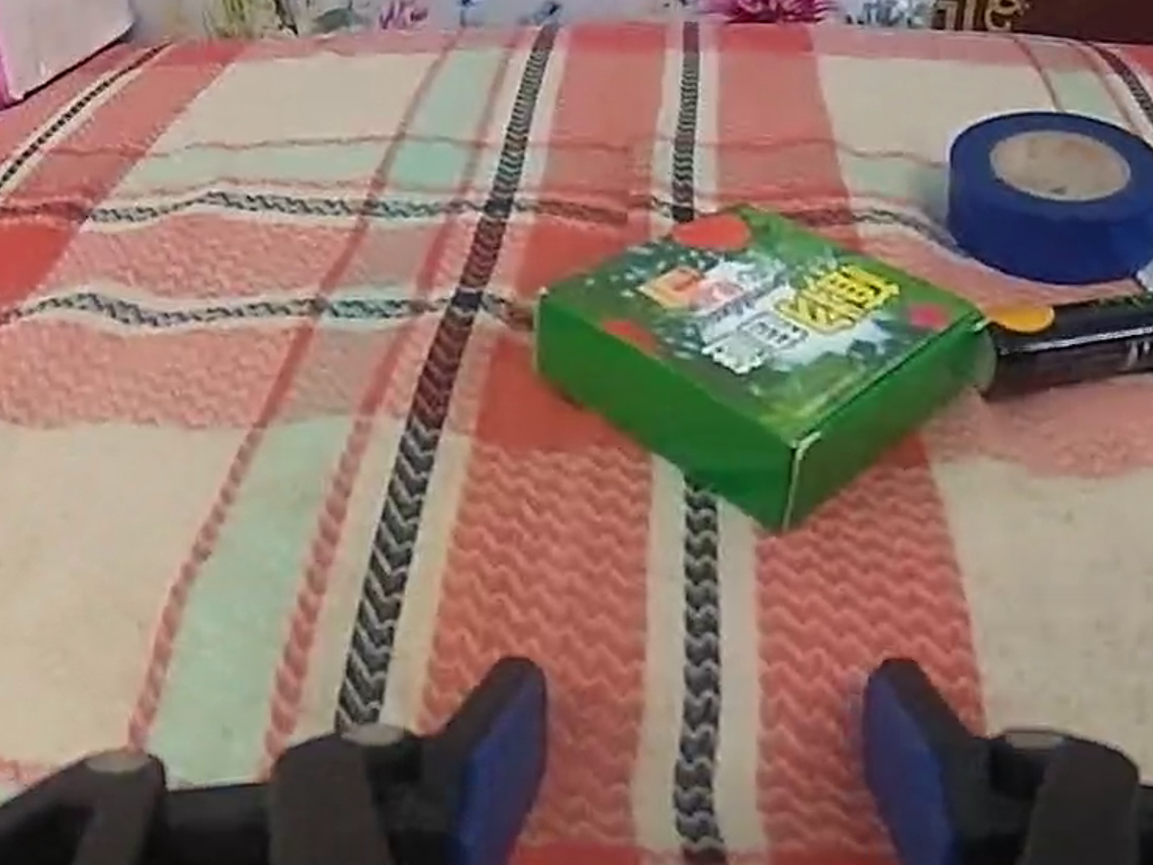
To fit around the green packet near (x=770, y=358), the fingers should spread 6.3 centimeters.
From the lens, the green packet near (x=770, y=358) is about 19.6 centimeters away.
